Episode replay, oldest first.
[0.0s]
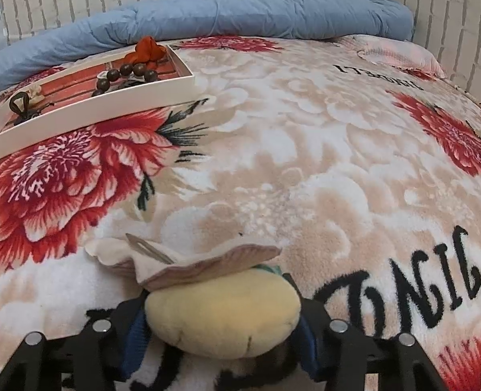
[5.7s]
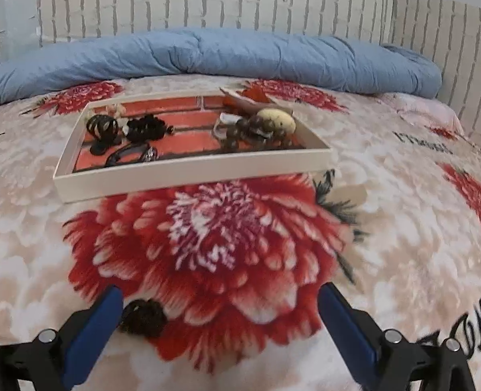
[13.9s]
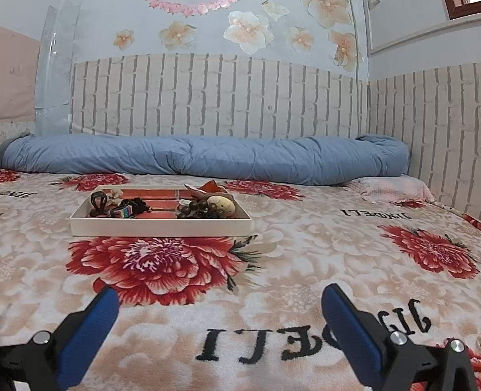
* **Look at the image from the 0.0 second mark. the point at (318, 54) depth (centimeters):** 52
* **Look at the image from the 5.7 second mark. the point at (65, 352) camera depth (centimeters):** 5
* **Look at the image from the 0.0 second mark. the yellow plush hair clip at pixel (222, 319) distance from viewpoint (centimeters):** 7
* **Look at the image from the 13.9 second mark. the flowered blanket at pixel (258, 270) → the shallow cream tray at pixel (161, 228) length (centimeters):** 18
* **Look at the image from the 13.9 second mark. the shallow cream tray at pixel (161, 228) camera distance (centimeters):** 40
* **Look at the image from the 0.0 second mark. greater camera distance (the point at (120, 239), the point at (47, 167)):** point at (47, 167)
